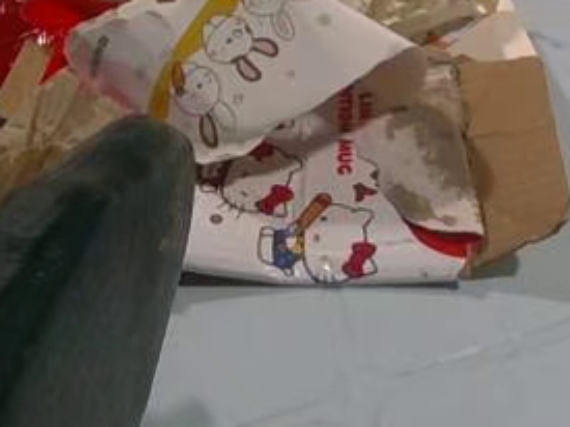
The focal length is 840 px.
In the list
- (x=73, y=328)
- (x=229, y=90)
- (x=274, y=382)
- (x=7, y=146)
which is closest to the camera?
(x=73, y=328)

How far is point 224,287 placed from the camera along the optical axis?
0.244m

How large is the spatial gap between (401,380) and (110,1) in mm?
162

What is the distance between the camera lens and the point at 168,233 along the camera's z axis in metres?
0.098

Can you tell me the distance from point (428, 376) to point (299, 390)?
0.105 ft

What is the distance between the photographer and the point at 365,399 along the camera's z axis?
0.691ft

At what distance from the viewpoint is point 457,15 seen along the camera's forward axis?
0.986 feet

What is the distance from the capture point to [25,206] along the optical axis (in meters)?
0.077

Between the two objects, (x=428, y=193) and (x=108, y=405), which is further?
(x=428, y=193)

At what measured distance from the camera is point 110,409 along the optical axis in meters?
0.082

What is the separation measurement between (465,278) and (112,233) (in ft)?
0.575

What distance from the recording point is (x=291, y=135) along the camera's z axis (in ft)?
0.882

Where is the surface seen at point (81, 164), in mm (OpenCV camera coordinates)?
(-20, -5, 85)

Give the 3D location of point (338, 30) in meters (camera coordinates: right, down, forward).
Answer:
(0.015, -0.053, 0.239)

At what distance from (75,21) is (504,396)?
0.183m

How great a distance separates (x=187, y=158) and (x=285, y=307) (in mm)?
135

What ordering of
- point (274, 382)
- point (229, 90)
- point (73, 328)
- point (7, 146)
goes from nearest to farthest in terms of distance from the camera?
1. point (73, 328)
2. point (7, 146)
3. point (274, 382)
4. point (229, 90)

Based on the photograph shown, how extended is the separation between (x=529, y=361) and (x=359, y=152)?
0.083m

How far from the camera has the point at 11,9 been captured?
1.084 ft

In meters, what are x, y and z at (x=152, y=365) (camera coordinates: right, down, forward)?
(-0.014, 0.016, 0.097)

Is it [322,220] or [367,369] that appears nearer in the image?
[367,369]

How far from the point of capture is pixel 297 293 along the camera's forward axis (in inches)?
9.45

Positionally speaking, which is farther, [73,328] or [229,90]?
[229,90]
